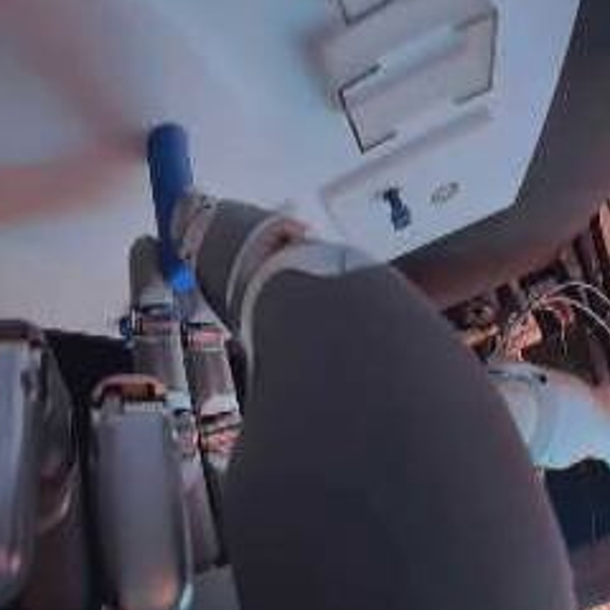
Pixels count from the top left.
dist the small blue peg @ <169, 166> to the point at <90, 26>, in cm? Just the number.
5.0
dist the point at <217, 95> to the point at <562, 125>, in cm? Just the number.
24.4
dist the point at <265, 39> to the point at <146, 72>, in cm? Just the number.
4.1
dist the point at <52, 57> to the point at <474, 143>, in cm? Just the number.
21.3
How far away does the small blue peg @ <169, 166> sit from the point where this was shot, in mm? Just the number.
119
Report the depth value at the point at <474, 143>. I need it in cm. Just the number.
19.4
